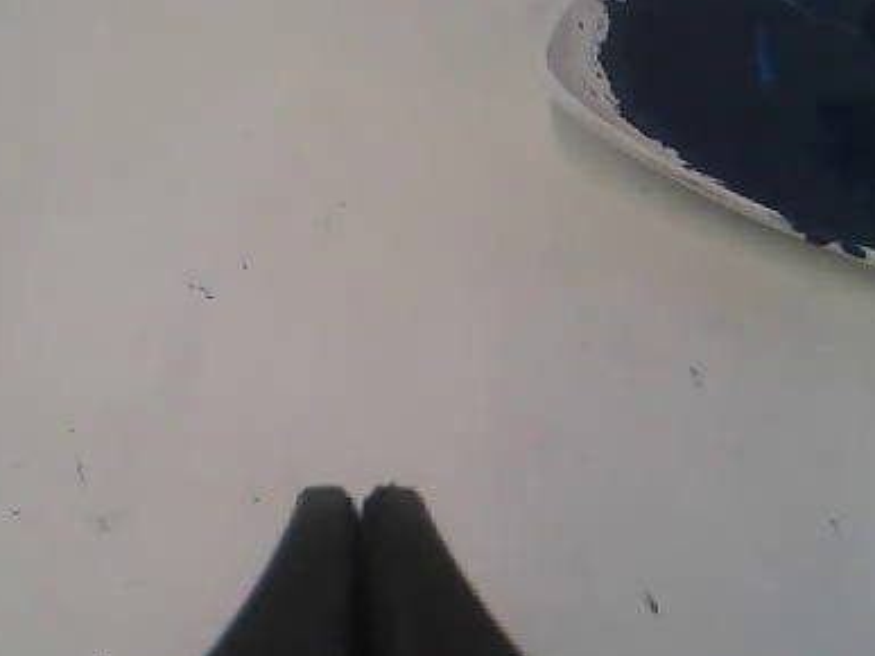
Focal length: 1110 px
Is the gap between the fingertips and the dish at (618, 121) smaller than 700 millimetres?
yes
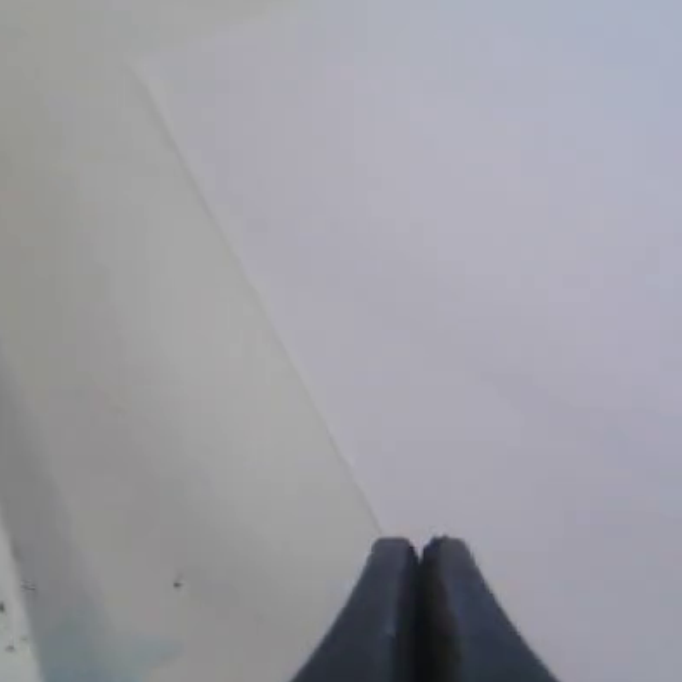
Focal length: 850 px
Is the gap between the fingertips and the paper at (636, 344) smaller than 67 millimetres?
no
